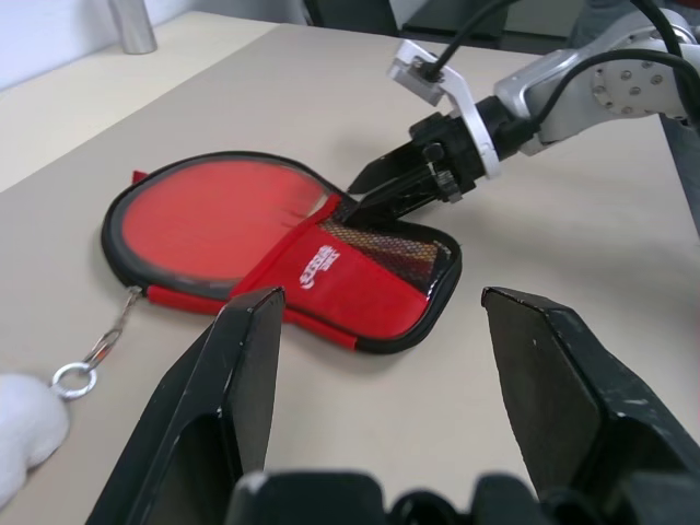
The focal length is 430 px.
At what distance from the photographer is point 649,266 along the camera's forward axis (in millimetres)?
313

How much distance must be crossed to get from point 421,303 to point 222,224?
0.546 feet

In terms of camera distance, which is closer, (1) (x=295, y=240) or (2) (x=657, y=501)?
(2) (x=657, y=501)

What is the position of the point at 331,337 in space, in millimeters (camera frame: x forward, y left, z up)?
(259, 12, -44)

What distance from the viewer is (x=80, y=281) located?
0.308 metres

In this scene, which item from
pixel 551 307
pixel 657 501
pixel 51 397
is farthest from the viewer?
pixel 51 397

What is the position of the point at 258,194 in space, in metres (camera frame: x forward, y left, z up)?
(0.357, 0.078, 0.059)

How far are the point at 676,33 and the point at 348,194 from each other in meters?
0.230

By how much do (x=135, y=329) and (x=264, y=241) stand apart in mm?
106

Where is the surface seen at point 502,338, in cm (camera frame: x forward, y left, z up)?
(9.5, -3.4, -1.6)

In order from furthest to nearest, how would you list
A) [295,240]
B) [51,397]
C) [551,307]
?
[295,240], [51,397], [551,307]

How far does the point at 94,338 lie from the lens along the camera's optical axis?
272 mm

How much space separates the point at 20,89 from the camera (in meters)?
0.575

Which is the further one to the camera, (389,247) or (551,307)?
(389,247)

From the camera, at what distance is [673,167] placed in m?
0.402

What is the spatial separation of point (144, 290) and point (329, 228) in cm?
13.6

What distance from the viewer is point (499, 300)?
9.7 cm

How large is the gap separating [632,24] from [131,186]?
382mm

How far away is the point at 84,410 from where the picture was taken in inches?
9.35

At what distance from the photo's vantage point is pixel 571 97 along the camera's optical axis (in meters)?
0.271

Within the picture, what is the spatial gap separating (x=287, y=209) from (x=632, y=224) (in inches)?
11.10

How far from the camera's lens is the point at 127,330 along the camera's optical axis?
0.908 ft
